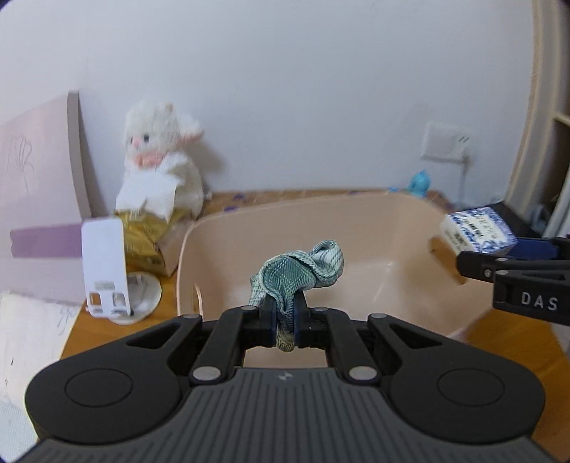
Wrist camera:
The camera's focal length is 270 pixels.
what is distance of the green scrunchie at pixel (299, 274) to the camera I'd say 14.2 cm.
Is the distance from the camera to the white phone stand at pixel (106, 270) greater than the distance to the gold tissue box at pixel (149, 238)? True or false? false
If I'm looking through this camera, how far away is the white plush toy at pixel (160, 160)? About 39.7 cm from the camera.
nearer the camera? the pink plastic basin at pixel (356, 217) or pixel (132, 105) The pink plastic basin at pixel (356, 217) is closer.
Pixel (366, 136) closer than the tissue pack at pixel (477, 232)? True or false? false
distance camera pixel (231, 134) I'd estimate 49.5 cm.
